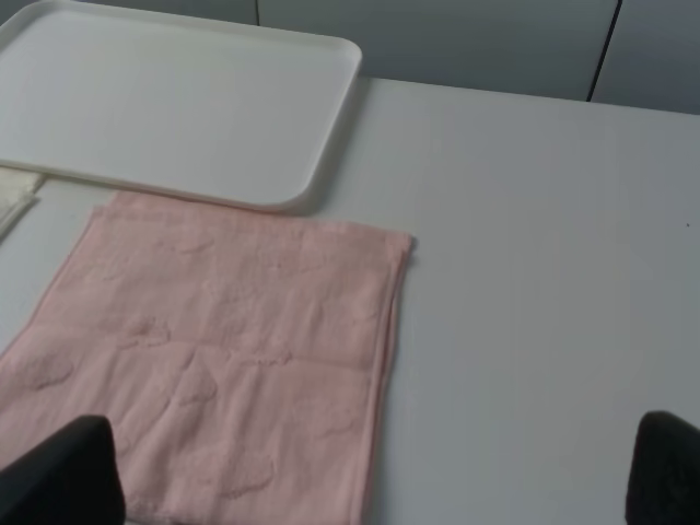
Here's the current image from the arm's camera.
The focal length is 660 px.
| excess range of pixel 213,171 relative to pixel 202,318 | 10.5 cm |
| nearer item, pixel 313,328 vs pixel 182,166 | pixel 313,328 |
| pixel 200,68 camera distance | 66.4 cm |
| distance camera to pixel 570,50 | 71.8 cm |
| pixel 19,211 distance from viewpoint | 52.4 cm |
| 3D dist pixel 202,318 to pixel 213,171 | 15.8 cm |
